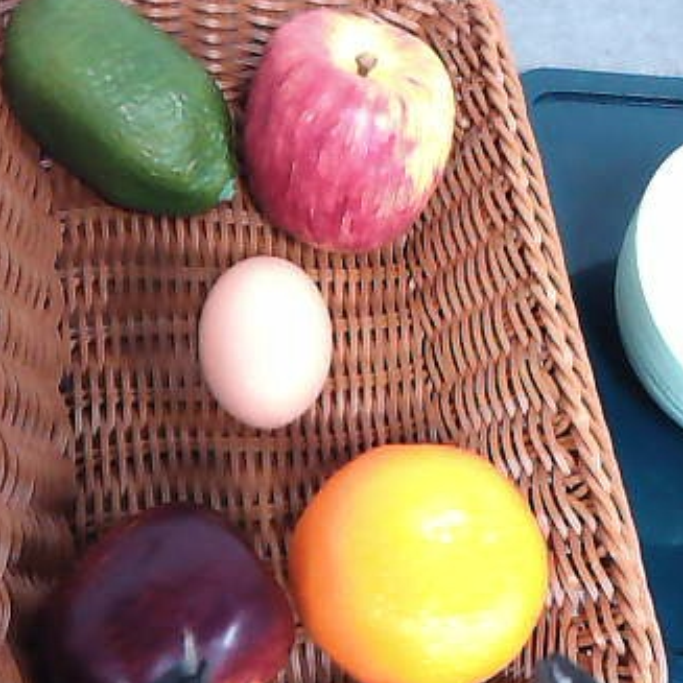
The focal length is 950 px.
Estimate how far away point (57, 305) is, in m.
0.318
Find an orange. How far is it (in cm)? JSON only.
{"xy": [418, 548], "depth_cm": 26.4}
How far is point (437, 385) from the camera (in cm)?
35.0
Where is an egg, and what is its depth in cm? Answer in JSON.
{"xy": [264, 328], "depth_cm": 29.7}
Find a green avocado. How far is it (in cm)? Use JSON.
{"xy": [111, 95], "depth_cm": 29.6}
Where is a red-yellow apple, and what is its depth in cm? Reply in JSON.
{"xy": [347, 124], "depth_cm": 29.7}
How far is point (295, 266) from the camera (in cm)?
31.6
